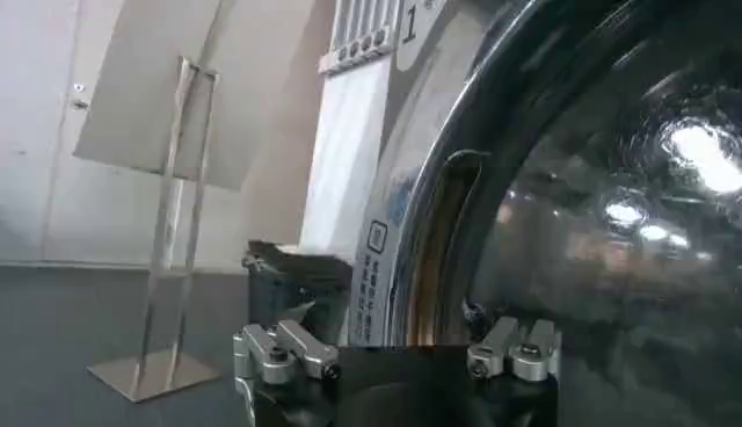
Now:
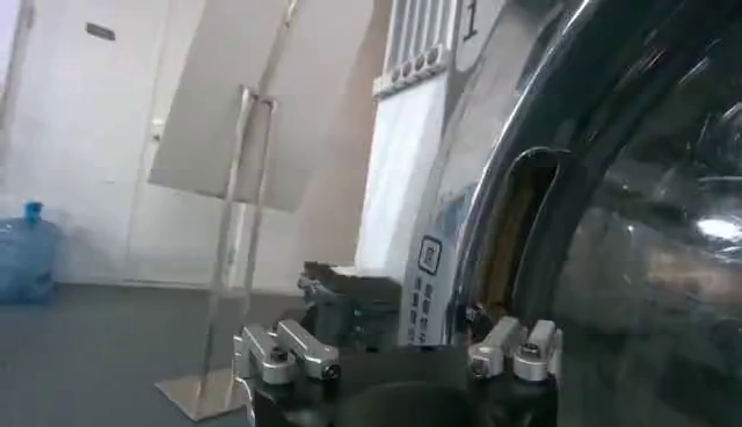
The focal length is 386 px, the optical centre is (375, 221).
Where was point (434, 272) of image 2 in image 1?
[380, 251]
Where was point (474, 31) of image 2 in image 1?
[417, 31]
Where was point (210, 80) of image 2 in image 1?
[144, 48]
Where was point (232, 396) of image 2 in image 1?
[173, 376]
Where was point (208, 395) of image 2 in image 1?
[147, 376]
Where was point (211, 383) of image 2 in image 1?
[150, 365]
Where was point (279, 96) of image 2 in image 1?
[222, 69]
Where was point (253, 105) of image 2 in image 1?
[193, 77]
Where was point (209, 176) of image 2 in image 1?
[145, 151]
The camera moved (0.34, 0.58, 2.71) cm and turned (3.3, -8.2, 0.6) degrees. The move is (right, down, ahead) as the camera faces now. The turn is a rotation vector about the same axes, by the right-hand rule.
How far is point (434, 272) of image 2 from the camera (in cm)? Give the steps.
In image 1: (380, 251)
Lens distortion: small
Without the rotation = (380, 251) rotated by (-3.3, 8.2, -0.6) degrees = (436, 274)
Parallax in x = 436 − 434 = 2 px, too small to triangulate
Estimated depth ≈ 25.2 cm
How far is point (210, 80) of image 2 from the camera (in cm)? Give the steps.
In image 1: (144, 48)
Lens distortion: small
Without the rotation = (144, 48) rotated by (-3.3, 8.2, -0.6) degrees = (216, 87)
Parallax in y = 87 − 80 = 7 px, too small to triangulate
Estimated depth ≈ 102.1 cm
